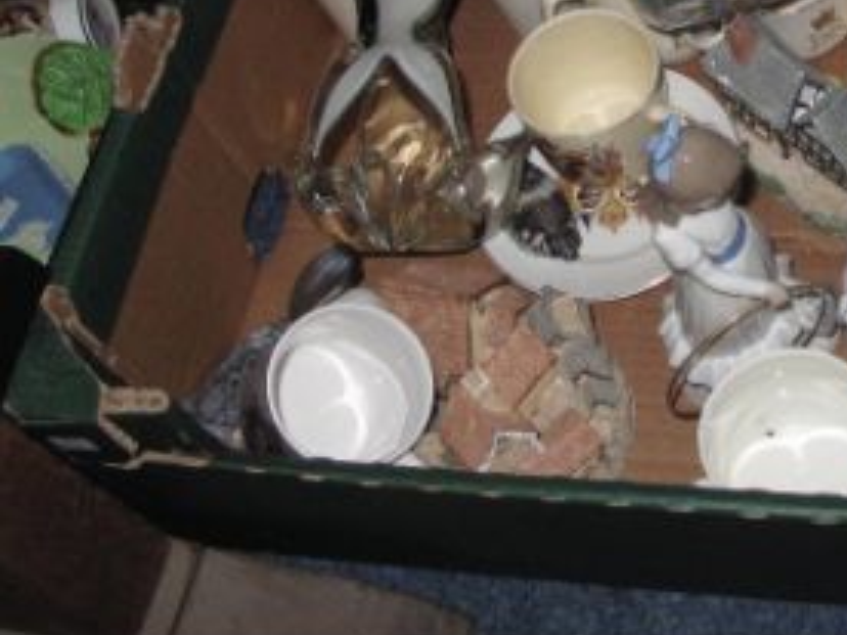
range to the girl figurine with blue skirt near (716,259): 114.1 centimetres
